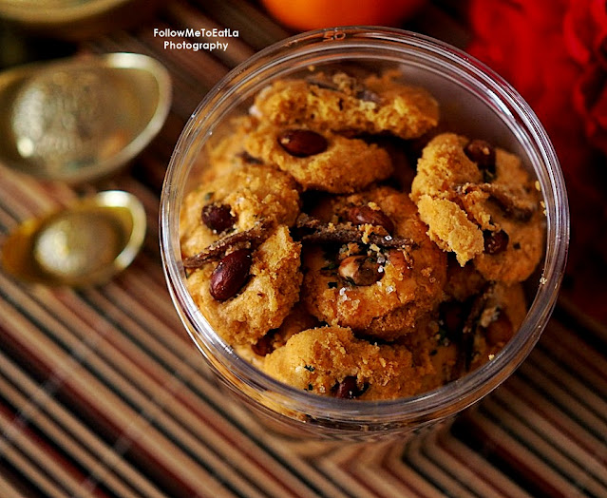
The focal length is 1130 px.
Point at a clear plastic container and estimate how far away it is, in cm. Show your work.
Pixel: (462, 116)
Endpoints: (319, 435), (413, 33)
Span in pixels = √((413 − 319)² + (435 − 33)²) = 413 px
Physical span ≈ 10.9 cm
Depth = focal length × physical span / span in pixels = 1130 × 10.9 / 413 = 29.8 cm
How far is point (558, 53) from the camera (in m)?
0.338
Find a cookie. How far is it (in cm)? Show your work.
Pixel: (350, 104)
Endpoints: (256, 100), (437, 109)
Span in pixels = √((437 − 256)² + (109 − 100)²) = 181 px
Physical span ≈ 4.8 cm
Depth = focal length × physical span / span in pixels = 1130 × 4.8 / 181 = 30.0 cm
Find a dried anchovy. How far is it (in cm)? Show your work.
Pixel: (345, 235)
Endpoints: (296, 226), (413, 245)
Span in pixels = √((413 − 296)² + (245 − 226)²) = 119 px
Physical span ≈ 3.0 cm
Depth = focal length × physical span / span in pixels = 1130 × 3.0 / 119 = 28.5 cm
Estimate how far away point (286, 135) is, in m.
0.294
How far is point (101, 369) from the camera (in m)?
0.353
